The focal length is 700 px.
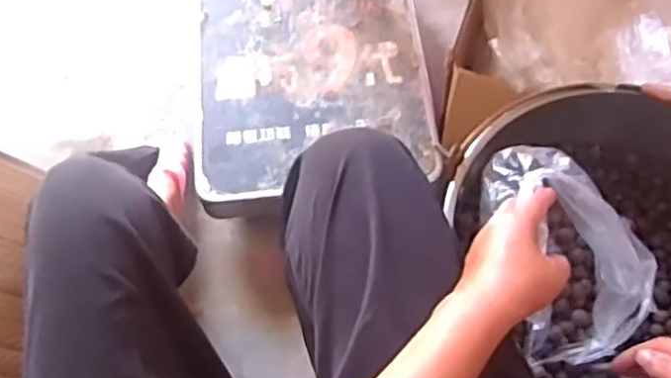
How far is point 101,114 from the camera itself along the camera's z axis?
3.458 feet

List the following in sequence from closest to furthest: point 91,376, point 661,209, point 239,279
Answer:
point 91,376, point 661,209, point 239,279

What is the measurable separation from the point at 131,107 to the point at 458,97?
51.6cm

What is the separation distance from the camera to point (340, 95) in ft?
3.06

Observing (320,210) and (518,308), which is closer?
(518,308)

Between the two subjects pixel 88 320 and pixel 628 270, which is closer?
pixel 88 320

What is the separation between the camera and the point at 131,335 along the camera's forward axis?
0.47m

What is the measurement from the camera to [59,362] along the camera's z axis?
45.5cm

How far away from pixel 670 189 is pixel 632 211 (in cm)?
5.6

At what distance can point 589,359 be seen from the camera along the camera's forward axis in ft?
2.02

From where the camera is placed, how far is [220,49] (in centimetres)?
96.4

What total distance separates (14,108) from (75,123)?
9.1 centimetres

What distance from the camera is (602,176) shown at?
756 millimetres

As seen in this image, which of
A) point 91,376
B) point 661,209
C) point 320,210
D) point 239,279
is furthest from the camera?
point 239,279

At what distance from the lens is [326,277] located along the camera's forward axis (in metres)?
0.54

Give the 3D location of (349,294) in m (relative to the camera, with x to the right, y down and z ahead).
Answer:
(0.011, 0.079, 0.522)

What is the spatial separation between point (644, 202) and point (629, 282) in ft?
0.60

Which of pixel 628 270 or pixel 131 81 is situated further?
pixel 131 81

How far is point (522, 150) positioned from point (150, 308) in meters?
0.34

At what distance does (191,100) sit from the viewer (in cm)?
105.6

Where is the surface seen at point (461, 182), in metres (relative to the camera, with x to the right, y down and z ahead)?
(0.117, -0.006, 0.648)

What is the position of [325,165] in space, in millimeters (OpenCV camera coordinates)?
(-8, -19, 560)

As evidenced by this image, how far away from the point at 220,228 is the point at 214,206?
5.7 centimetres
